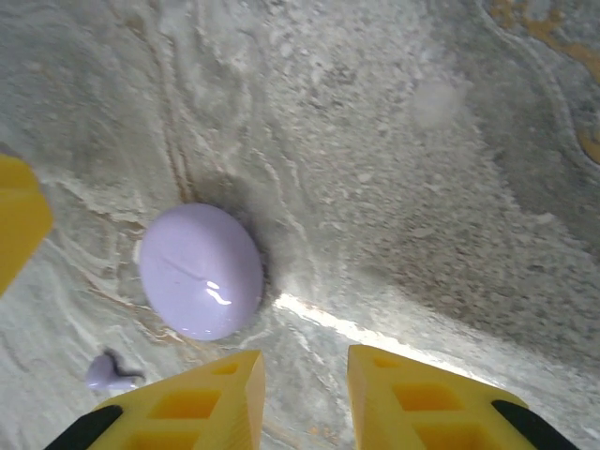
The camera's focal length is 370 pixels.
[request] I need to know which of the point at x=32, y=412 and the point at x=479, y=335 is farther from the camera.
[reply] The point at x=32, y=412
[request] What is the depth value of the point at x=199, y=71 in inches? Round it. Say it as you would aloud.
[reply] Five inches
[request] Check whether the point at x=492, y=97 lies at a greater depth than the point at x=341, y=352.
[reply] No
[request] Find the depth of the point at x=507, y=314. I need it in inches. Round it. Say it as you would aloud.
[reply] Four inches
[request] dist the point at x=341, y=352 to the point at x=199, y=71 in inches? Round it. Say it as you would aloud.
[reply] Four inches
